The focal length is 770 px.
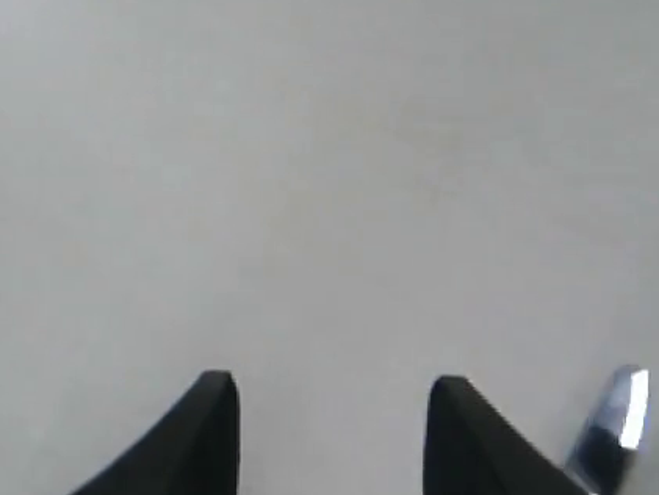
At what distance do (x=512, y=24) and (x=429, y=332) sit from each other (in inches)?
4.22

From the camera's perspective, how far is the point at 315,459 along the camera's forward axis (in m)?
0.271

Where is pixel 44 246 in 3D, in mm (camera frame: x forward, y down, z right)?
(372, 0, -138)

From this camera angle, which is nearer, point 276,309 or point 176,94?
point 276,309

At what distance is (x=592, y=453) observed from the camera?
22.4cm

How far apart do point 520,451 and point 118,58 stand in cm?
32.4

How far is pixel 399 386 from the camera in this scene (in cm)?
25.9

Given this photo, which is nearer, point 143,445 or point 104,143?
point 143,445

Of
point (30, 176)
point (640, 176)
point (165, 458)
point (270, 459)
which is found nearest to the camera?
point (165, 458)

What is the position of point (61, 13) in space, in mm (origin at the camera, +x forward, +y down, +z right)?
(403, -123, -141)

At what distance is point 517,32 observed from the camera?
10.20 inches

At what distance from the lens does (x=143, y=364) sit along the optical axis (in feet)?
1.057

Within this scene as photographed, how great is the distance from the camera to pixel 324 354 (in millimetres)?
276

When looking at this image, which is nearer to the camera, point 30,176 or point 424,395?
point 424,395

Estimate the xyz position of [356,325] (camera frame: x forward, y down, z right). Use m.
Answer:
(0.272, 0.027, 0.009)

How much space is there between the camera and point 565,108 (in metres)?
0.246

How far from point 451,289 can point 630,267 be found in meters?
0.055

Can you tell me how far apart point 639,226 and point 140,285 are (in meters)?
0.202

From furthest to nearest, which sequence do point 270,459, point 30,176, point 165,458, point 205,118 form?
1. point 30,176
2. point 205,118
3. point 270,459
4. point 165,458

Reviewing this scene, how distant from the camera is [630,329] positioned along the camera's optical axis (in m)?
0.225

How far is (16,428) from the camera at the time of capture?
1.167 feet
